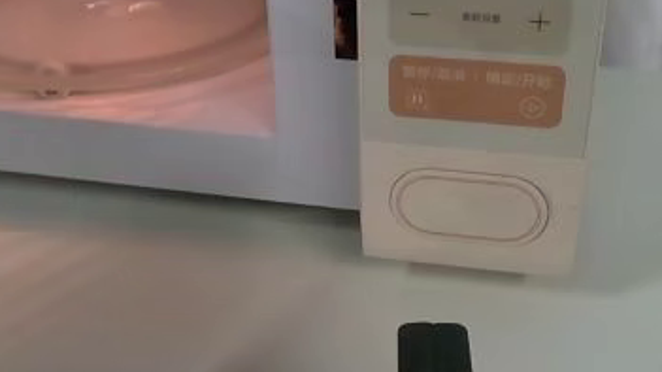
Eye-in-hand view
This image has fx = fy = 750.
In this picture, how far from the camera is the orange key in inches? 9.8
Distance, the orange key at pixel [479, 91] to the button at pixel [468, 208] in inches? 1.9
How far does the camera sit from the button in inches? 10.6
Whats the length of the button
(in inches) 2.2
